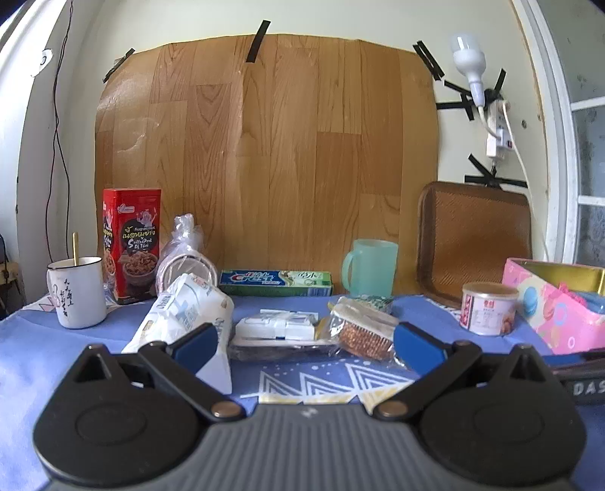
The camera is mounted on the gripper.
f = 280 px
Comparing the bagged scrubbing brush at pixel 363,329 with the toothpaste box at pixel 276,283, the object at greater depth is the toothpaste box.
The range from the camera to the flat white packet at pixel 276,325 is 274 millimetres.
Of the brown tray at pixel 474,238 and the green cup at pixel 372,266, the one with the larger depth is the brown tray.
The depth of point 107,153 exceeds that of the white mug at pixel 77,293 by 197 millimetres.
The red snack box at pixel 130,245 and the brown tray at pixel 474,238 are 674 millimetres apart.
